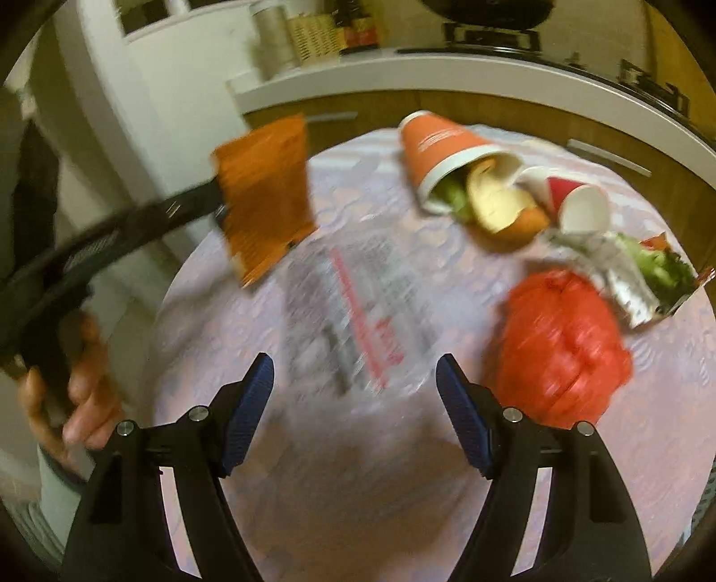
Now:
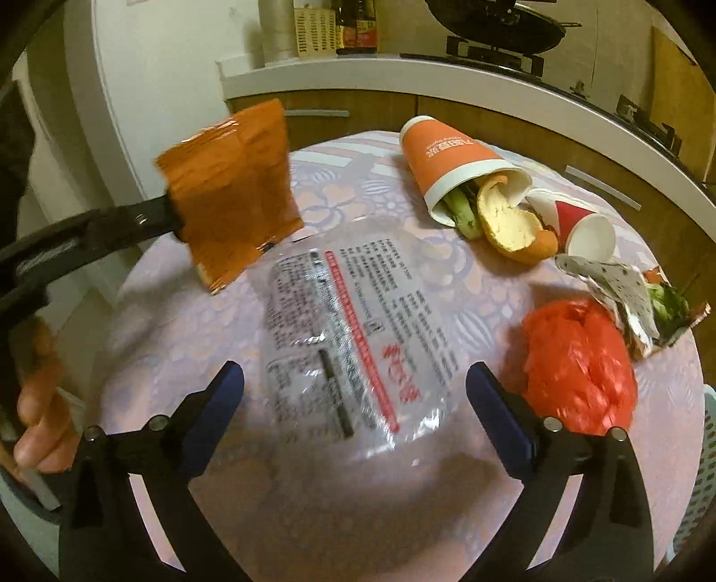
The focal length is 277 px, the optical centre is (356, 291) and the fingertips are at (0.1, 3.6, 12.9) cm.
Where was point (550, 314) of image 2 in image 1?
[528, 287]
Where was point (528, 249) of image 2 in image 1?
[513, 228]
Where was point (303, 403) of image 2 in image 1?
[312, 377]
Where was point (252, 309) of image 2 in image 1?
[276, 301]
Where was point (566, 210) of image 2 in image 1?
[557, 185]
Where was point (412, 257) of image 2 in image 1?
[407, 246]
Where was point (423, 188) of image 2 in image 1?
[417, 181]
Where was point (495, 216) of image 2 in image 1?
[487, 199]
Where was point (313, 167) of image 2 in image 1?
[324, 172]
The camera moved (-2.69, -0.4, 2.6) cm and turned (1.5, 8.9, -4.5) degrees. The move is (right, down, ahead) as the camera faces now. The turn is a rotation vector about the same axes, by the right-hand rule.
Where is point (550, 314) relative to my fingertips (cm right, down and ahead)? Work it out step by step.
Match in image 1: (528, 287)
Lens distortion: too large to triangulate
Depth ≈ 11.7 cm
Right of the camera ≈ 10.0 cm
Down from the camera ≈ 1.2 cm
Offset = (right, down, depth) − fingertips = (10.0, 1.2, 11.7) − (0.1, 3.6, 12.9) = (9.9, -2.4, -1.2) cm
Is that point where the fingertips would close? no
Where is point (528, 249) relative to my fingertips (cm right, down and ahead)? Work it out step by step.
Match in image 1: (513, 228)
Lens distortion: too large to triangulate
Depth ≈ 14.4 cm
Right of the camera ≈ 10.5 cm
Down from the camera ≈ -2.6 cm
Offset = (right, down, depth) − fingertips = (10.5, -2.6, 14.4) − (0.1, 3.6, 12.9) = (10.4, -6.2, 1.5) cm
Is that point where the fingertips would close? no
